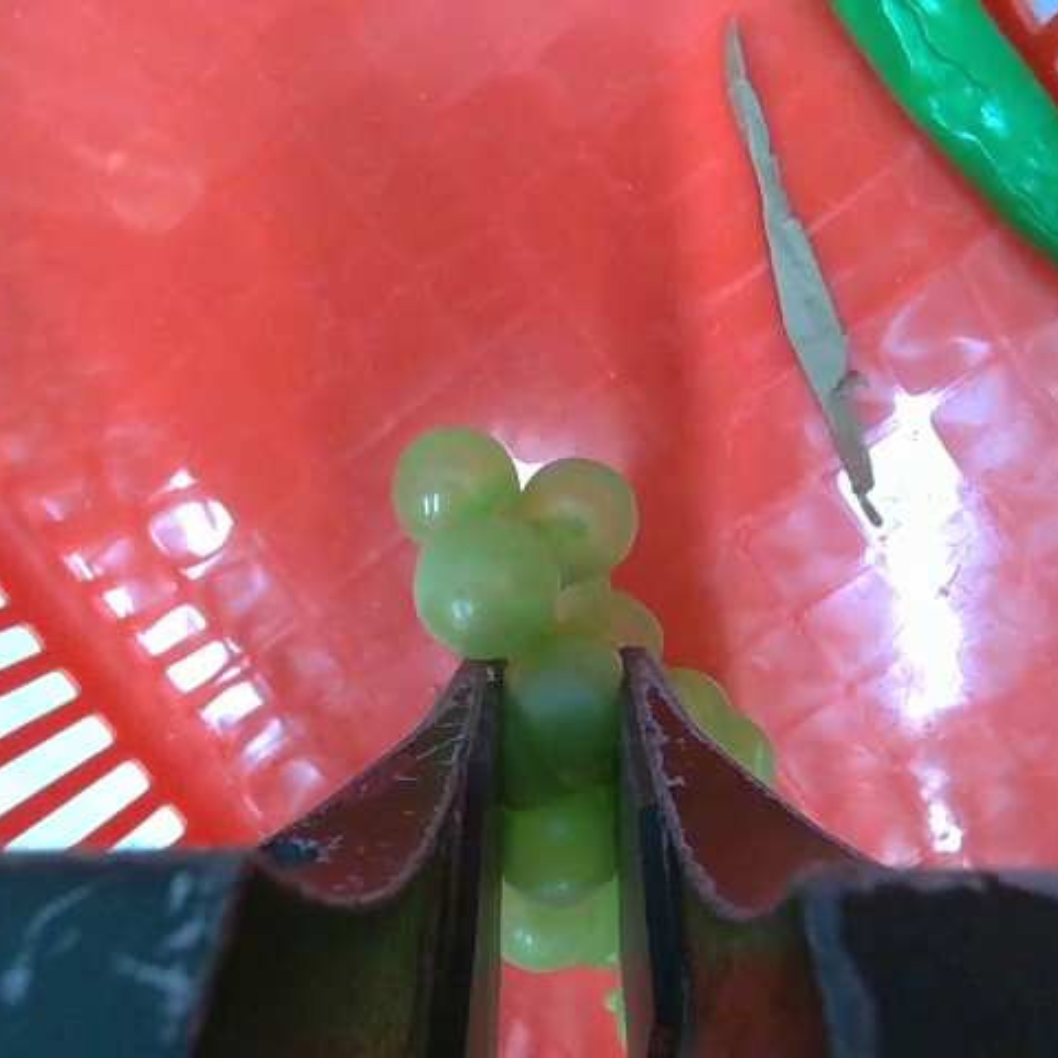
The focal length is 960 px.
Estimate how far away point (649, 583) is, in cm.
22.2
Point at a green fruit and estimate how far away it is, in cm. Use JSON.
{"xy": [486, 583], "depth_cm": 13.1}
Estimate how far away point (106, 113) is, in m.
0.220
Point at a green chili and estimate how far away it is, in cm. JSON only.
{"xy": [953, 71], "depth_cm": 17.6}
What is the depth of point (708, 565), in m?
0.219
